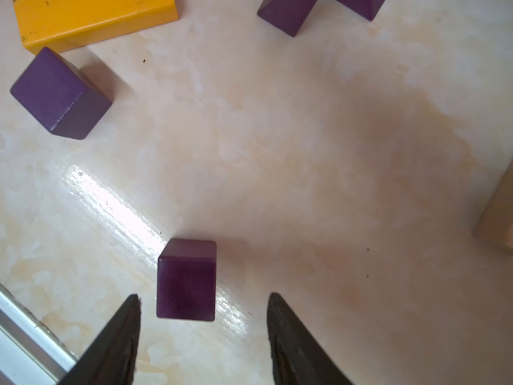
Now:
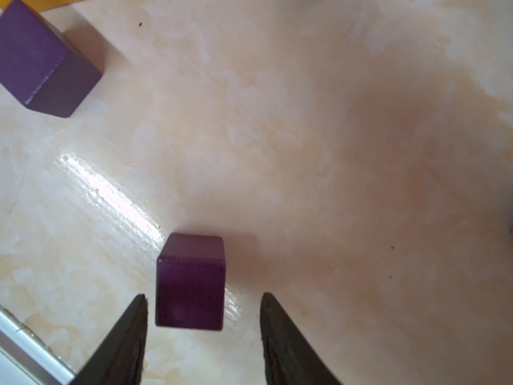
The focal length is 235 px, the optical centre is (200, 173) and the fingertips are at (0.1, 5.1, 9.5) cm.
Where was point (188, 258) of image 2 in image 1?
[185, 258]
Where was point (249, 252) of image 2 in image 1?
[239, 254]
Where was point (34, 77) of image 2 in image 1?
[58, 109]
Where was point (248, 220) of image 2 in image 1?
[239, 226]
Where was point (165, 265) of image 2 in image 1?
[165, 264]
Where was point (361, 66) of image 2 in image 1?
[332, 92]
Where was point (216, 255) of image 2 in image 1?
[209, 255]
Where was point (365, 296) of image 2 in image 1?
[345, 294]
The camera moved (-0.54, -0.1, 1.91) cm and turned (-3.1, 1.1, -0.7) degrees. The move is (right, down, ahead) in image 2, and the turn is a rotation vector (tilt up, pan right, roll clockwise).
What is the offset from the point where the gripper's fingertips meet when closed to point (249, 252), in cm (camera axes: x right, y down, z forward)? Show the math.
Same point in image 1: (239, 254)
Lens distortion: small
With the camera's turn undone = (239, 254) rotated by (3.1, -1.1, 0.7) degrees = (233, 240)
Disparity in x = 233 - 249 = -16 px
Pixels from centre = 233 - 200 = 33 px
Depth = (focal length * move right - pixels from centre * move ahead) / disparity = (235 * (-0.54) - 33 * 1.91) / (-16) = (-126.9 - 63.03) / (-16) = -189.93 / (-16) = 11.9 cm
Right of the camera ~ 2.4 cm
Down from the camera ~ 3.7 cm
From the fingertips = (right, down, depth) - fingertips = (2.4, 3.7, 11.9) - (0.1, 5.1, 9.5) = (2.3, -1.4, 2.4) cm
Between the fingers? no
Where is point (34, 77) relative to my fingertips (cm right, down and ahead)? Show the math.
Same point in image 1: (58, 109)
Lens distortion: small
With the camera's turn undone = (58, 109) rotated by (3.1, -1.1, 0.7) degrees = (50, 92)
Disparity in x = 50 - 34 = 16 px
Pixels from centre = 50 - 200 = -150 px
Depth = (focal length * move right - pixels from centre * move ahead) / disparity = (235 * (-0.54) - (-150) * 1.91) / 16 = (-126.9 - (-286.5)) / 16 = 159.6 / 16 = 10.0 cm
Right of the camera ~ -7.1 cm
Down from the camera ~ -3.8 cm
From the fingertips = (right, down, depth) - fingertips = (-7.1, -3.8, 10.0) - (0.1, 5.1, 9.5) = (-7.2, -8.9, 0.5) cm
Between the fingers? no
